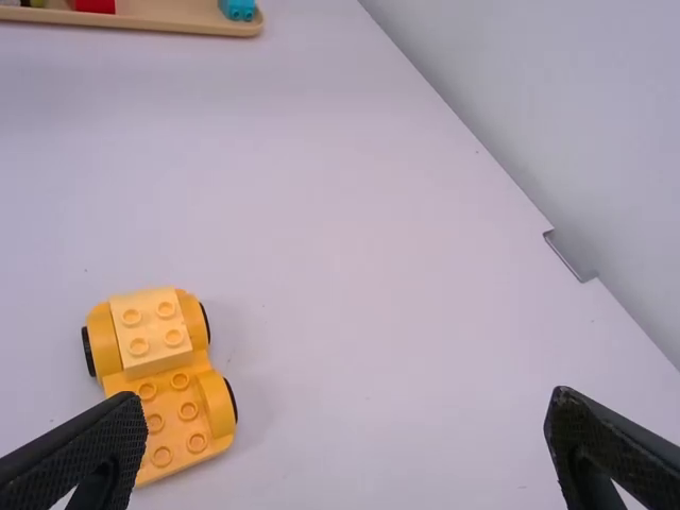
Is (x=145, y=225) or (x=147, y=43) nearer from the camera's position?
(x=145, y=225)

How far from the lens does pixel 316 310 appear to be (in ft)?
0.949

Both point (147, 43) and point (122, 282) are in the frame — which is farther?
point (147, 43)

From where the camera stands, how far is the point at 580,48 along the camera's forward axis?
0.421m

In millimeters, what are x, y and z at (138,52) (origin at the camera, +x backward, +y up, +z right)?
(-382, 192, -188)

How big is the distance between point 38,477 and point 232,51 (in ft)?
1.489

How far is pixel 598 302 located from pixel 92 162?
461mm

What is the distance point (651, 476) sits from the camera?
0.063m

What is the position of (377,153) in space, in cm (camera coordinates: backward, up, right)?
(-42.0, 10.7, 3.7)

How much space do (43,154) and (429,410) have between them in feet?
1.039

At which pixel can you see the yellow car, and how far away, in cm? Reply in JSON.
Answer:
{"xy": [160, 381], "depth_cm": 20.9}

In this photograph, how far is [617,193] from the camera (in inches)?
16.61

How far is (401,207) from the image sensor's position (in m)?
0.384

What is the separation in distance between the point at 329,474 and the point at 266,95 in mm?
342

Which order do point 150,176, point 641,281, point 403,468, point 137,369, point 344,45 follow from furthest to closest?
point 344,45 → point 641,281 → point 150,176 → point 403,468 → point 137,369

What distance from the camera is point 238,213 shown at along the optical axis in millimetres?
315

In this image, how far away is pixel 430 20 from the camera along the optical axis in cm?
55.9

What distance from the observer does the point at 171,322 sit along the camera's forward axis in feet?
0.687
